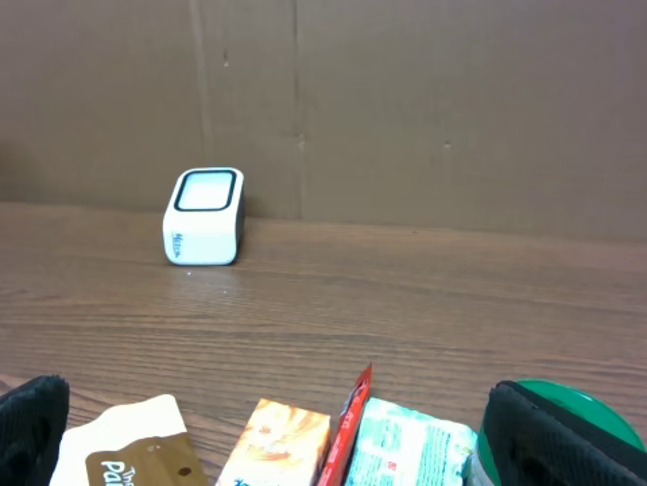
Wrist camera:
Q: For this image, determine the depth of the red bar wrapper.
A: 10.4 inches.
Q: The red bar wrapper: left or right of the hand?
A: Right.
Q: quick one: wrist camera frame, up or down for the fingers to point at the red bar wrapper
A: Down.
